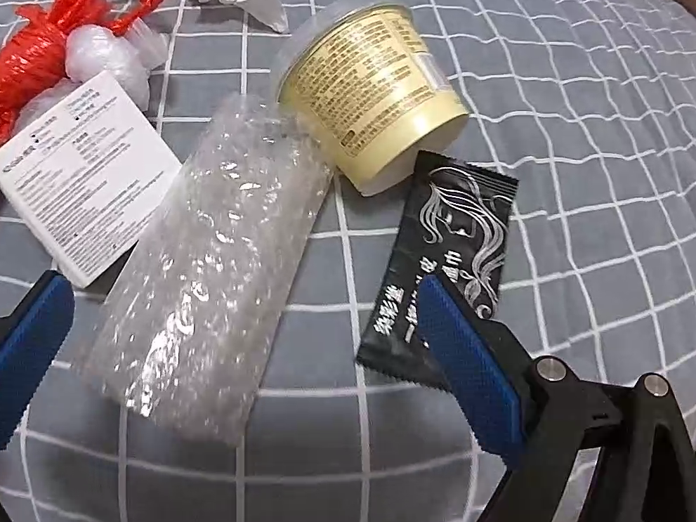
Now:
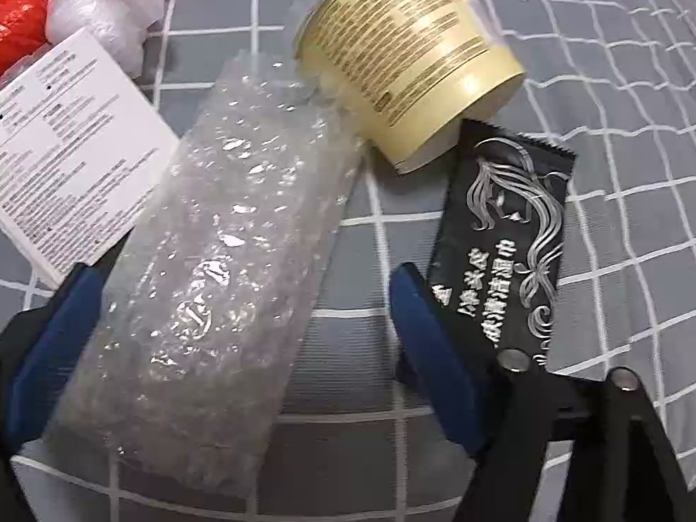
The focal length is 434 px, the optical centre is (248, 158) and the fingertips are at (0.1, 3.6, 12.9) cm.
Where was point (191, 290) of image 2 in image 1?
[190, 282]
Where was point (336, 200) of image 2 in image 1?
[307, 215]
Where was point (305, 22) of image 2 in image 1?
[287, 72]
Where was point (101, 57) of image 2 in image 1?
[120, 95]
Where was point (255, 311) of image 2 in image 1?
[238, 304]
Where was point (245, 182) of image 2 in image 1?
[235, 196]
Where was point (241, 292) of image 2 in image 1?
[228, 288]
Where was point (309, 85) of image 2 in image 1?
[287, 122]
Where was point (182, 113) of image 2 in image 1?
[183, 142]
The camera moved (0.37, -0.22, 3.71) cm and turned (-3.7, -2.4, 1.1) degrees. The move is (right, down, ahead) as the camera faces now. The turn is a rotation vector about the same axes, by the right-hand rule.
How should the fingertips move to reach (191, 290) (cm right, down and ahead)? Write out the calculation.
In image 1: (190, 282)
Lens distortion: small
With the camera's turn undone = (190, 282) rotated by (3.7, 2.4, -1.1) degrees = (211, 253)
Disparity in y = 253 - 290 = -37 px
Pixels from centre = 253 - 158 = 95 px
Depth = (focal length × move down - pixels from centre × move ahead) / disparity = (434 × (-0.22) - 95 × 3.71) / (-37) = (-95.48 - 352.45) / (-37) = -447.93 / (-37) = 12.1 cm
Right of the camera ≈ -1.7 cm
Down from the camera ≈ 3.8 cm
From the fingertips = (right, down, depth) - fingertips = (-1.7, 3.8, 12.1) - (0.1, 3.6, 12.9) = (-1.8, 0.2, -0.8) cm
Between the fingers? yes
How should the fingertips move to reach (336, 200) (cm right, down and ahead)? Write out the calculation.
In image 1: (307, 215)
Lens distortion: small
With the camera's turn undone = (307, 215) rotated by (3.7, 2.4, -1.1) degrees = (326, 186)
Disparity in y = 186 - 200 = -14 px
Pixels from centre = 186 - 158 = 28 px
Depth = (focal length × move down - pixels from centre × move ahead) / disparity = (434 × (-0.22) - 28 × 3.71) / (-14) = (-95.48 - 103.88) / (-14) = -199.36 / (-14) = 14.2 cm
Right of the camera = (x - centre x) × depth / focal length = (336 - 248) × 14.2 / 434 = 2.9 cm
Down from the camera = (y - centre y) × depth / focal length = (200 - 158) × 14.2 / 434 = 1.4 cm
From the fingertips = (right, down, depth) - fingertips = (2.9, 1.4, 14.2) - (0.1, 3.6, 12.9) = (2.8, -2.2, 1.3) cm
Between the fingers? no
